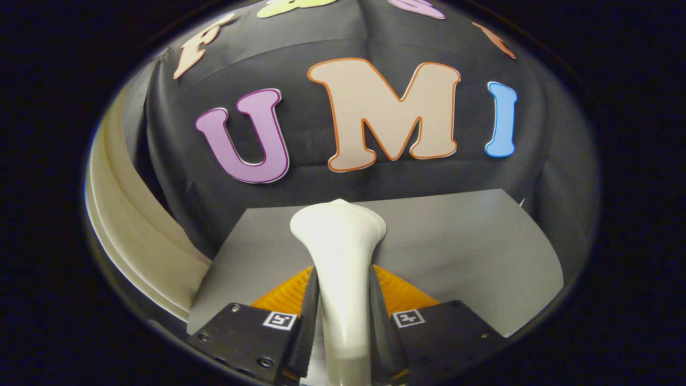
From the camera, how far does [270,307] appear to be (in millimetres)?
74

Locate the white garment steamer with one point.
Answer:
(340,257)

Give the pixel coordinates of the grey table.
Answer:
(471, 252)
